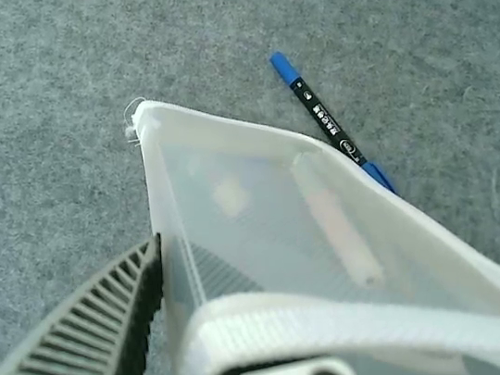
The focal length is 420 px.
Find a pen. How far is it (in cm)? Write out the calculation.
Location: (327, 119)
Endpoints: (271, 56), (375, 180)
Apparent size = sqrt((375 - 271)**2 + (180 - 56)**2) = 162 px
Actual size ~ 11.8 cm
Depth = focal length * actual size / apparent size = 420 * 11.8 / 162 = 30.6 cm
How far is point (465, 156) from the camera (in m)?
0.302
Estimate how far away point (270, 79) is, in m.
0.313
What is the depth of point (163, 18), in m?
0.323
